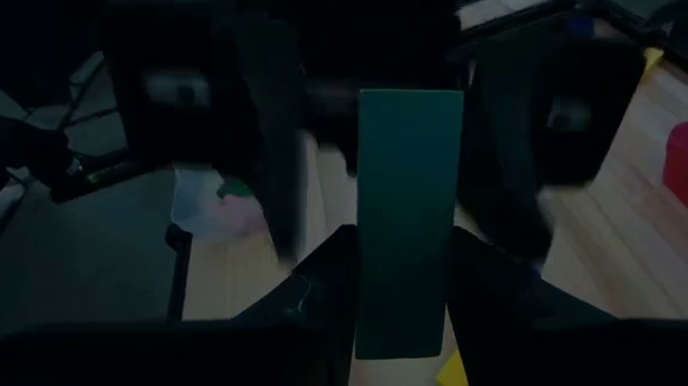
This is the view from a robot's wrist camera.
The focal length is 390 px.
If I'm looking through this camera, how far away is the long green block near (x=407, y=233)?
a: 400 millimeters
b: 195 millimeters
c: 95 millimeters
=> c: 95 millimeters
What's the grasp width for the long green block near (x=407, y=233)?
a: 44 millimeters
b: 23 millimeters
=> b: 23 millimeters
